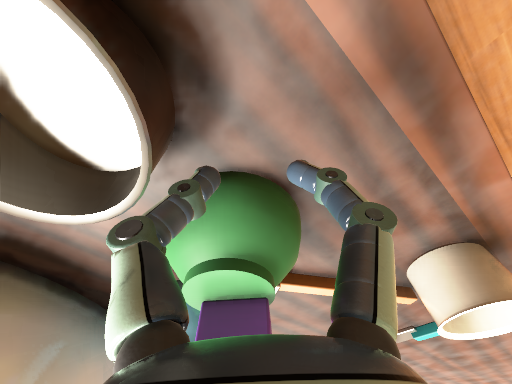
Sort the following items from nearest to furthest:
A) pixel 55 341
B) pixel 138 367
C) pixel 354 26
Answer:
pixel 138 367 → pixel 354 26 → pixel 55 341

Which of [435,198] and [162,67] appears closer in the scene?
[162,67]

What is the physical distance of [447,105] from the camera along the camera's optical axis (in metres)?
0.129

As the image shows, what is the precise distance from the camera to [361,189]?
16.7cm

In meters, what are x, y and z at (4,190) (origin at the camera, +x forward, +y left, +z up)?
(0.111, 0.130, 0.001)

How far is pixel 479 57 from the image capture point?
0.786 metres

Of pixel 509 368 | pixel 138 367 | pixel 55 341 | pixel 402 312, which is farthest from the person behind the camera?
pixel 509 368

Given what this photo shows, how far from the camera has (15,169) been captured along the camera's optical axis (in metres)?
0.119

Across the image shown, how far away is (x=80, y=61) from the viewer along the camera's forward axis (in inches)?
4.27

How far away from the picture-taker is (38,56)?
107mm

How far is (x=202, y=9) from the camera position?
100mm

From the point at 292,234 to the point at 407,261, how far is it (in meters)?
0.165

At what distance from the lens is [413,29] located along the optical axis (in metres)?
0.106

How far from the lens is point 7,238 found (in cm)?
19.5

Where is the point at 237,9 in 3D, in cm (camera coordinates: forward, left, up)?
(10.0, 0.9, 8.6)

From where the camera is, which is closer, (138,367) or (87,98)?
(138,367)

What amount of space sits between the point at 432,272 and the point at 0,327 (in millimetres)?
387

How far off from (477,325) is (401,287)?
66mm

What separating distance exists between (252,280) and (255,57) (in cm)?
12.4

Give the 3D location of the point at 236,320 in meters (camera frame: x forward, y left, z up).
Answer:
(0.128, 0.012, -0.077)

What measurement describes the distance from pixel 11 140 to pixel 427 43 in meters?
0.235

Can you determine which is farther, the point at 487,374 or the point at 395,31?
the point at 487,374

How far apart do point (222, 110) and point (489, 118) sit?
1.335 m
